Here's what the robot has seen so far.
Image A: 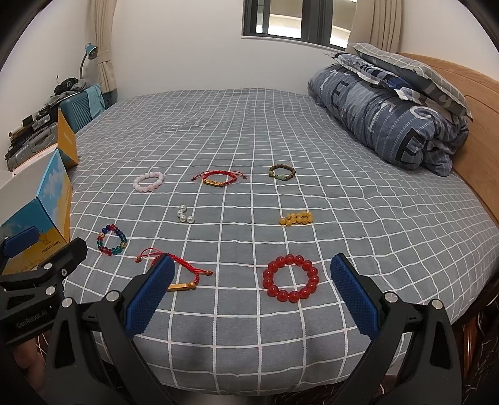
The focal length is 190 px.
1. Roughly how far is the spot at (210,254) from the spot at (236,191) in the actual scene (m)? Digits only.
0.144
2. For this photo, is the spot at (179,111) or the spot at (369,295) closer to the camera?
spot at (369,295)
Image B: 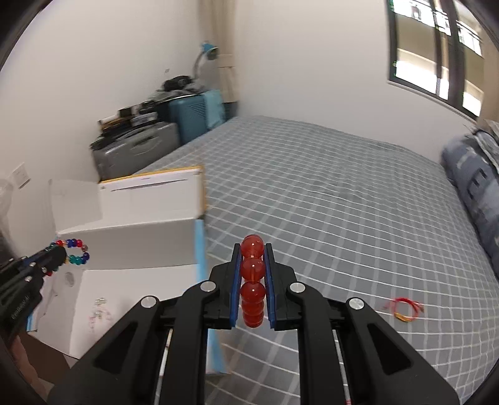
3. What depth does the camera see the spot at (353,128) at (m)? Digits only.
0.975
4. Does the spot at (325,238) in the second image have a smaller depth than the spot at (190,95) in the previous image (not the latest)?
Yes.
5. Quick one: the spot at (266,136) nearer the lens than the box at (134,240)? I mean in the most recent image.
No.
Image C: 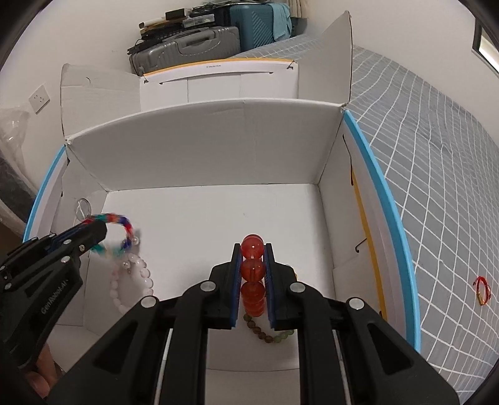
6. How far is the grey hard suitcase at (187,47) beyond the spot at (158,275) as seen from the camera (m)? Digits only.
0.313
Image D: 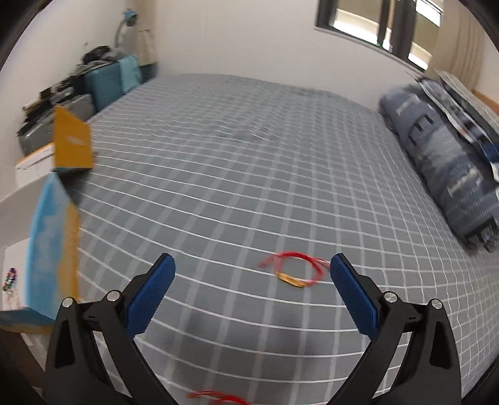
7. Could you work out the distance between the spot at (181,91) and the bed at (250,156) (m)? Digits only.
0.639
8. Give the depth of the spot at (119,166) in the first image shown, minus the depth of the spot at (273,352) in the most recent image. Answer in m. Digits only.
0.245
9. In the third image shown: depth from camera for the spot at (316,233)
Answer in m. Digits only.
0.213
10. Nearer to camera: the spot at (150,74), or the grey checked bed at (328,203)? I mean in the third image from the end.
grey checked bed at (328,203)
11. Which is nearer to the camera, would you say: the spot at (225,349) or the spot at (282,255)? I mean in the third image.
spot at (225,349)
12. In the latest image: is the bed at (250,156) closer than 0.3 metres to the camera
No.
